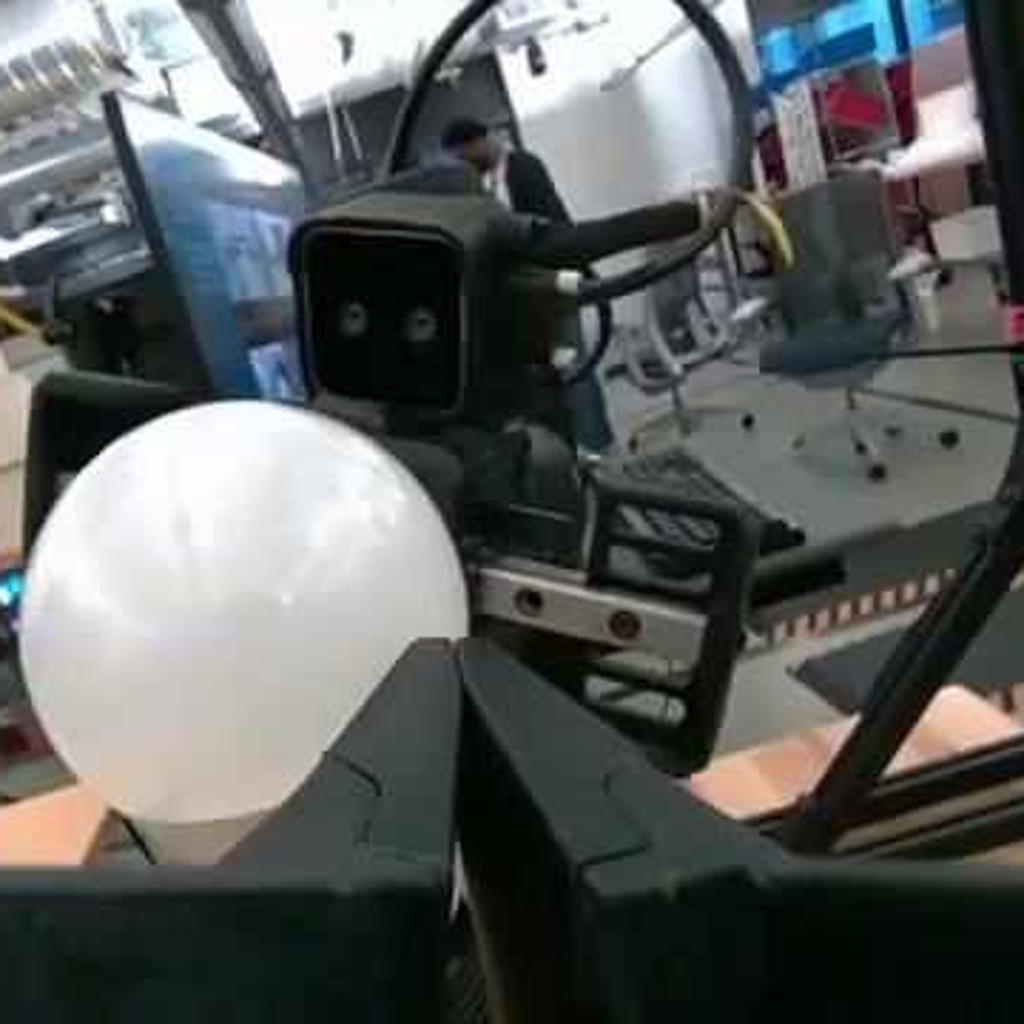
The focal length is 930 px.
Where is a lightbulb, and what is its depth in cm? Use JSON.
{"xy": [243, 573], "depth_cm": 12.8}
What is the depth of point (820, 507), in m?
3.54
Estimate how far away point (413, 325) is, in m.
0.23
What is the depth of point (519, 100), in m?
5.44
